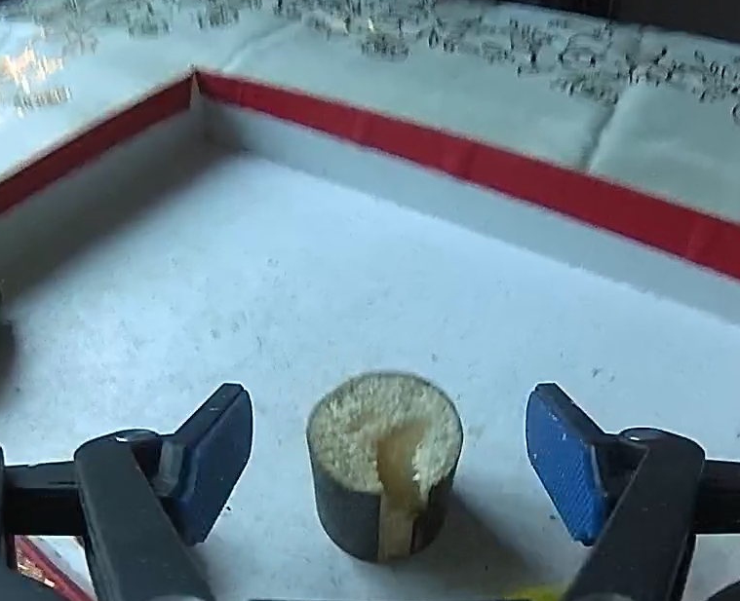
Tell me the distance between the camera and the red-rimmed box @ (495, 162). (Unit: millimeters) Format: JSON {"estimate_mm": 249}
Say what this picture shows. A gripper with blue-padded jaws is open around a dark cylinder with a rough, cream-coloured top, inside a shallow white box with a red rim.
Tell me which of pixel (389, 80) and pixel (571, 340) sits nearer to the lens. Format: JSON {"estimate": "pixel (571, 340)"}
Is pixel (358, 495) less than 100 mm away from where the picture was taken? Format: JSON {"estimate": false}
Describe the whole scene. A shallow box with a white interior and red rim rests on a pale surface decorated with an ornate pattern. Inside it, a dark-sided cylinder with a rough cream top stands between the two open jaws of a black gripper with blue pads.
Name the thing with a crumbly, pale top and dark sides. It's a short cylindrical block with a notch cut into its top and side, though its material isn't clear.
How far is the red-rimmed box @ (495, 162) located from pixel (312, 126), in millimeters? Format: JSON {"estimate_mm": 79}
